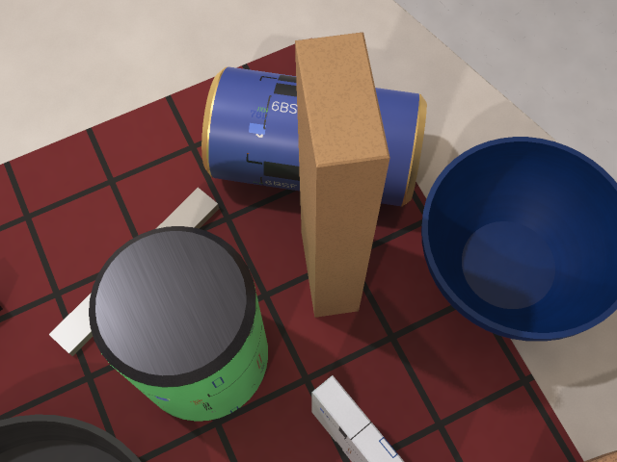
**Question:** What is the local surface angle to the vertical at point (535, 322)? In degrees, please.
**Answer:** 37 deg

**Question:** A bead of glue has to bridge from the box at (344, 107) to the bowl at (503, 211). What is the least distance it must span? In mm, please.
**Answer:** 35mm

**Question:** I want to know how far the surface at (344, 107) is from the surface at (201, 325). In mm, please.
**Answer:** 119mm

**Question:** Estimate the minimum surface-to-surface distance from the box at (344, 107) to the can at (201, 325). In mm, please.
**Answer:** 30mm

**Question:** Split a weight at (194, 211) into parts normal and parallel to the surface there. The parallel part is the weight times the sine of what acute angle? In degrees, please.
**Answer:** 0 deg

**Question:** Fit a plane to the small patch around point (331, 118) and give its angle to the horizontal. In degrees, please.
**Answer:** 0 deg

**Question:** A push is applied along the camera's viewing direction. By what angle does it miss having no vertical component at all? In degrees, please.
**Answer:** 68 deg

